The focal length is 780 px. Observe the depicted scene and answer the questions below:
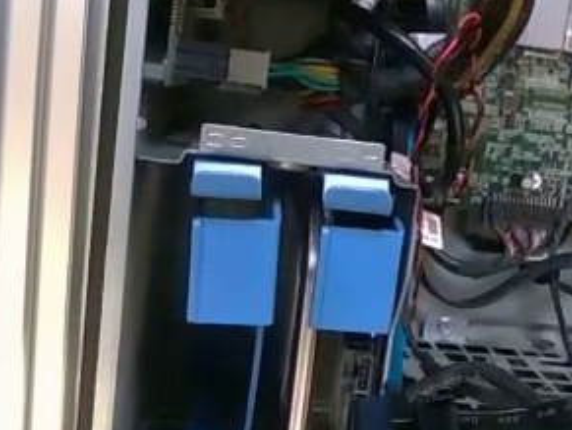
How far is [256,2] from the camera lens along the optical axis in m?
0.308

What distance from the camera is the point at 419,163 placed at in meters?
0.280

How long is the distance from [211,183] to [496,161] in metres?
0.180

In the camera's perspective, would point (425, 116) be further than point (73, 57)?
No

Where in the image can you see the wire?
(498, 389)

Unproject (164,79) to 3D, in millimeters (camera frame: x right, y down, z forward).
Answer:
(-30, -34, 194)

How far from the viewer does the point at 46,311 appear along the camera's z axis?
0.346m

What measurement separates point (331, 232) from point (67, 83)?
18.6 centimetres

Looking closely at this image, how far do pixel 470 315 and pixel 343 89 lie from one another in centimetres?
13.7

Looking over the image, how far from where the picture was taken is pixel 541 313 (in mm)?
350

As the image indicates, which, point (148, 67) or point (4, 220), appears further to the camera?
point (4, 220)

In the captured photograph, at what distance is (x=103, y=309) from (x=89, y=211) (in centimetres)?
16.9

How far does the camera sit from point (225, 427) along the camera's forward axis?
28.6 centimetres

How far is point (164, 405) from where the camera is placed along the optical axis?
304 mm

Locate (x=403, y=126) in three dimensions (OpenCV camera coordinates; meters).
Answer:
(0.042, -0.031, 0.274)

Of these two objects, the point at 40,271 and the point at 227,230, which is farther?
the point at 40,271

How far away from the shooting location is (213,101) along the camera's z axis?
0.780 feet

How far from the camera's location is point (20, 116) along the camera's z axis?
333mm
